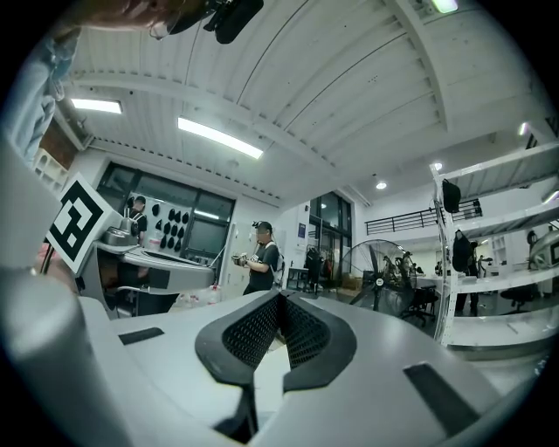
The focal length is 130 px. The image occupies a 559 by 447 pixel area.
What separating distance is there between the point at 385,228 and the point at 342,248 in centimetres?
256.0

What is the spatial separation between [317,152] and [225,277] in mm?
2773

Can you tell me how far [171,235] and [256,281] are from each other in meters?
2.340

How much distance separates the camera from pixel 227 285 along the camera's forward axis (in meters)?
2.327

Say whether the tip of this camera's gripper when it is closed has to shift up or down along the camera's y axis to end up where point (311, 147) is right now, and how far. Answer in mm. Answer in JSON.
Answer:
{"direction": "up", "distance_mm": 1301}

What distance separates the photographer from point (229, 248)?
259.8 centimetres

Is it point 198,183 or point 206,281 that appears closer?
point 206,281

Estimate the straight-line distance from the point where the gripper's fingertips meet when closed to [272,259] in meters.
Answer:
1.529

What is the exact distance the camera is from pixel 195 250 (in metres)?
2.676

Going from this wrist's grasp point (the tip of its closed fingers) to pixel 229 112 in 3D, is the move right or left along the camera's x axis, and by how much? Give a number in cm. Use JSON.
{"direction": "left", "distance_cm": 60.4}

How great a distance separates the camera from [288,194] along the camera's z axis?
3.424 m

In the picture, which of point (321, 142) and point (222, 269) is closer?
point (321, 142)

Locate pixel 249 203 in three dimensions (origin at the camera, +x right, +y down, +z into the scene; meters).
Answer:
(-0.794, -0.579, 3.300)

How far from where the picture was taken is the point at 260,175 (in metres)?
2.782

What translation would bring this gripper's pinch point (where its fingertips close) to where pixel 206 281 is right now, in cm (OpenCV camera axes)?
(-8.0, 1.2, 3.1)

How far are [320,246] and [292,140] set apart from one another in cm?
393.5

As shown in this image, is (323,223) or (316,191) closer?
(316,191)

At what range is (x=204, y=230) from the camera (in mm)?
2889

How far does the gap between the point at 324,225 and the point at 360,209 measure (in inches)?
129.41

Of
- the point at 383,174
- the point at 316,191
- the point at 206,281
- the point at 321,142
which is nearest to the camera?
the point at 206,281

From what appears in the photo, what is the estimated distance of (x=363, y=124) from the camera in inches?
50.77

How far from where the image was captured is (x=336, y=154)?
6.236ft

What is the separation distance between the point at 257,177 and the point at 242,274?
2.123 m

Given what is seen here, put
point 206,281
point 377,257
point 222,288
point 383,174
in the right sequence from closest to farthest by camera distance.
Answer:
point 206,281, point 377,257, point 222,288, point 383,174

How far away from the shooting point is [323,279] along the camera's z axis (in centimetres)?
442.4

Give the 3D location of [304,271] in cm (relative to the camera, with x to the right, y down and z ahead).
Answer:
(66.0, 125.4, 349.6)

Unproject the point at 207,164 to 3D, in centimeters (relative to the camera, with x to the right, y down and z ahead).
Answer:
(-159.0, -135.2, 251.1)
